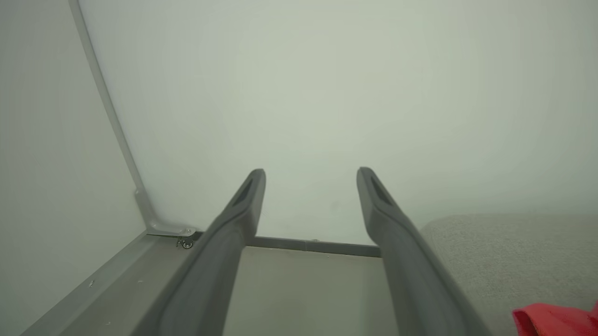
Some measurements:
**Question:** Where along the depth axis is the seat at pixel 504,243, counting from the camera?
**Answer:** 0.35 meters.

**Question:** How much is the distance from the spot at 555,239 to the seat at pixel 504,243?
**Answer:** 0.08 meters.

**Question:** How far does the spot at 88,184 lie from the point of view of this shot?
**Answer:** 0.77 meters.

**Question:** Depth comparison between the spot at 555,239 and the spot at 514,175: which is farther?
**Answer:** The spot at 514,175.

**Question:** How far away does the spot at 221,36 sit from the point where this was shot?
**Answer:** 0.67 meters.

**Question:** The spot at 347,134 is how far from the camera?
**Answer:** 0.69 meters.

